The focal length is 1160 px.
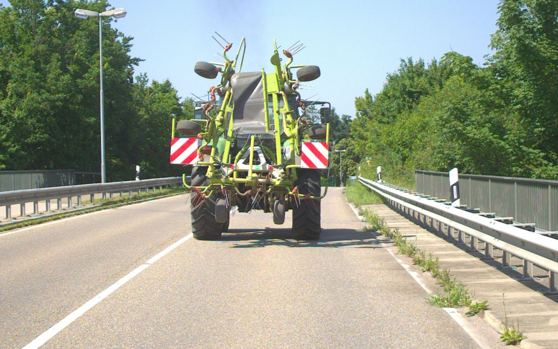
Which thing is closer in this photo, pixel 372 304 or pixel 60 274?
pixel 372 304

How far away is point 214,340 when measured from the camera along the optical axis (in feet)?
32.0

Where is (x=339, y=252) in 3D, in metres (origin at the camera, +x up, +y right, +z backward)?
(-1.22, 0.96, -18.42)

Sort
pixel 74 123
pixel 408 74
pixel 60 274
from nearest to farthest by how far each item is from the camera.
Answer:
pixel 60 274 → pixel 74 123 → pixel 408 74

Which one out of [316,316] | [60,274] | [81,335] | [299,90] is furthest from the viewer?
[299,90]

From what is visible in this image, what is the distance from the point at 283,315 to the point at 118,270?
487cm

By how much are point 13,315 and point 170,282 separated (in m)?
3.10

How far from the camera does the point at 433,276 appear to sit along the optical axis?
14.8 metres

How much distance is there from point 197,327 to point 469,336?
241 centimetres

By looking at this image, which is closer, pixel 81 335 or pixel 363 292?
pixel 81 335

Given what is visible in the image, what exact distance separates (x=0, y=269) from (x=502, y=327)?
25.7 ft

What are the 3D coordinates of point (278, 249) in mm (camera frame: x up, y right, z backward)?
(-1213, -15, -19062)

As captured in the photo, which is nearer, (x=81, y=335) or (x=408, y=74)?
(x=81, y=335)

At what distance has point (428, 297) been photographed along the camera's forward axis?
41.6 feet

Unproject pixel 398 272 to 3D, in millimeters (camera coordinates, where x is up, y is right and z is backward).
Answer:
(-1272, 1565, -15273)

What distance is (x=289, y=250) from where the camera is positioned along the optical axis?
18.7 m

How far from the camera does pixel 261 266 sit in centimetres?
1621

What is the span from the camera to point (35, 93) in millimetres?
50416

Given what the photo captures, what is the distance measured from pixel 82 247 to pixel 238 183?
2.89 metres

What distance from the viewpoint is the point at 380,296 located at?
1274 centimetres

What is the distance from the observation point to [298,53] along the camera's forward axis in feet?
61.3

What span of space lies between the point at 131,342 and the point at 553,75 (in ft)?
54.2

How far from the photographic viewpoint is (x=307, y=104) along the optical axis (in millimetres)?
19016
